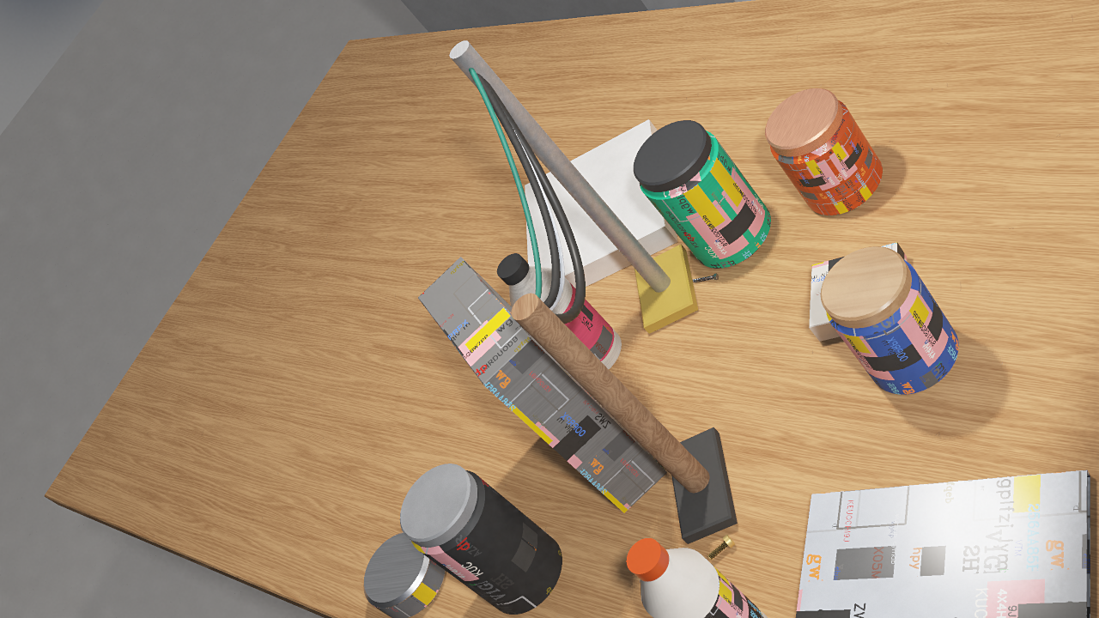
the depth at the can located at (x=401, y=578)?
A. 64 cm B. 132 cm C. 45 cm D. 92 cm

B

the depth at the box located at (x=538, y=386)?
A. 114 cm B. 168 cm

A

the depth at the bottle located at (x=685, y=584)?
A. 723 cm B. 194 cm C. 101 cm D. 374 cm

C

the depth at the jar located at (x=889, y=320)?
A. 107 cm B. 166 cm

A

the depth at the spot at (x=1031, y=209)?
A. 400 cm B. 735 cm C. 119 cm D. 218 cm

C

